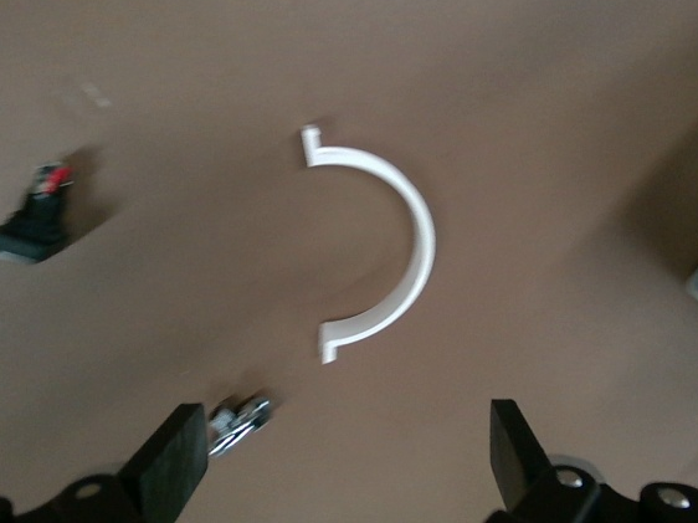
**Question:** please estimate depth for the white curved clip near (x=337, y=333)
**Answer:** 40.0 cm or so.

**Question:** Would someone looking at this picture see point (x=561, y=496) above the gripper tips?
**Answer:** No.

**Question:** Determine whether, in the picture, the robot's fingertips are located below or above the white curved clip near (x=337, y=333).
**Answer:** In the picture, the robot's fingertips are below the white curved clip near (x=337, y=333).

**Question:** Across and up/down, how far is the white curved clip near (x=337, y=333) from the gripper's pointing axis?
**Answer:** The gripper should go 2.7 cm to the left and 4.4 cm down.

